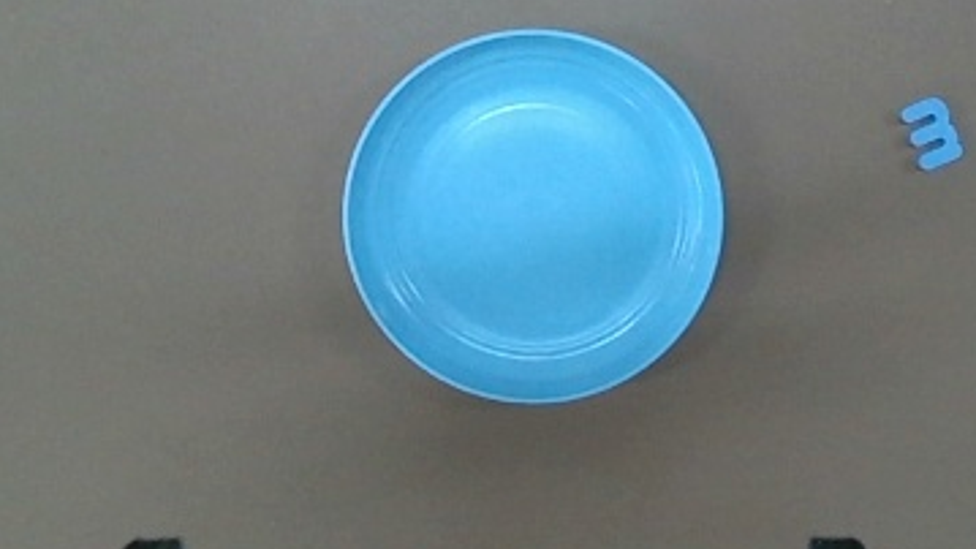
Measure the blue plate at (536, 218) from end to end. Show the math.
Real size ≈ 19.7 cm
Endpoints: (343, 216), (721, 216)
Apparent size = 721 − 343 = 378 px
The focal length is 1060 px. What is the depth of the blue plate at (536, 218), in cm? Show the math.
Distance from the camera = focal length × real size ÷ apparent size = 1060 × 19.7 ÷ 378 = 55.2 cm
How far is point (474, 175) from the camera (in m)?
0.56
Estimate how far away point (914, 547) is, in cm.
59.3
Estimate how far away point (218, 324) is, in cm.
57.7
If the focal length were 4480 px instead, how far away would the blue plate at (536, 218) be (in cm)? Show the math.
Distance from the camera = focal length × real size ÷ apparent size = 4480 × 19.7 ÷ 378 = 233.5 cm
